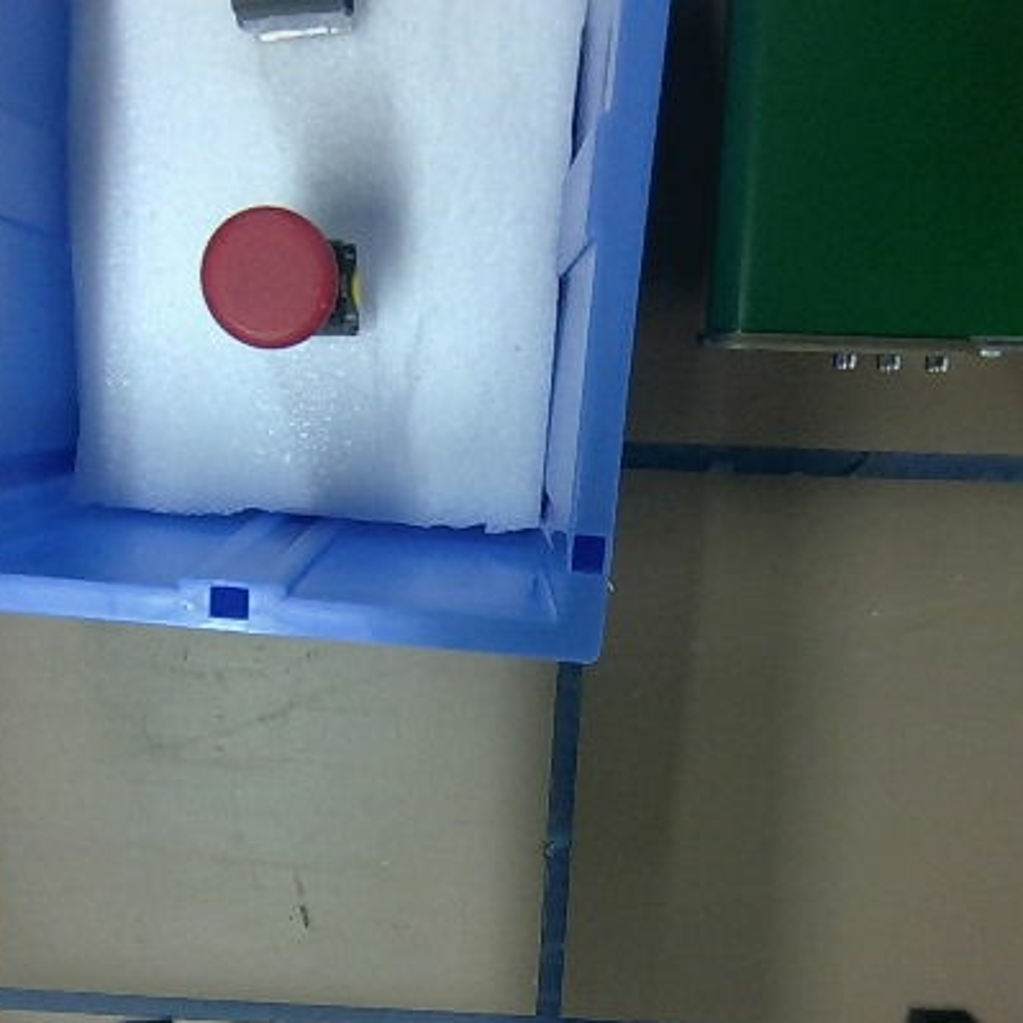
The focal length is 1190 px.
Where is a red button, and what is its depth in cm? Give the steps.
Pixel: (270, 280)
Endpoints: (270, 208), (270, 347)
Span in pixels = 347 - 208 = 139 px
True span ≈ 3.7 cm
Depth = focal length × true span / span in pixels = 1190 × 3.7 / 139 = 31.7 cm
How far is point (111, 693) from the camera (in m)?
0.470
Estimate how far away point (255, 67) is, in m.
0.389
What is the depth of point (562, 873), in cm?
48.0
